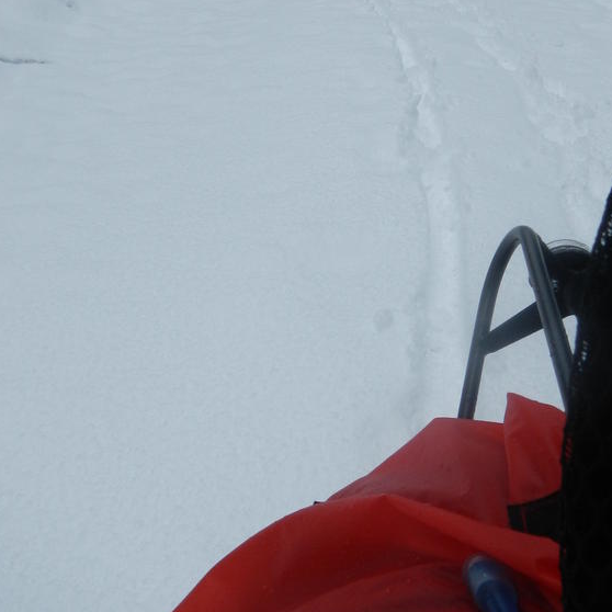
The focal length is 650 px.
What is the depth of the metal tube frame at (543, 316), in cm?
120.2
